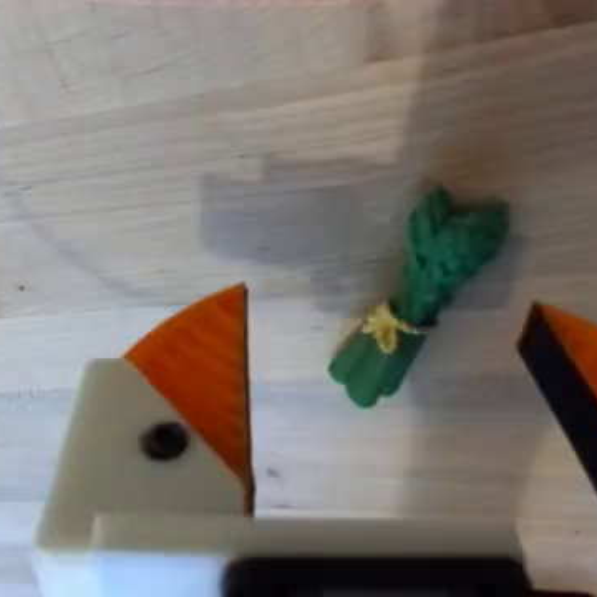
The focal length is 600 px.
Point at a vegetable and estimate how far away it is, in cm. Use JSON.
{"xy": [415, 299], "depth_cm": 23.1}
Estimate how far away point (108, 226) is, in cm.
26.9
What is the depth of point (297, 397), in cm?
29.6
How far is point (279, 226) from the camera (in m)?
0.251
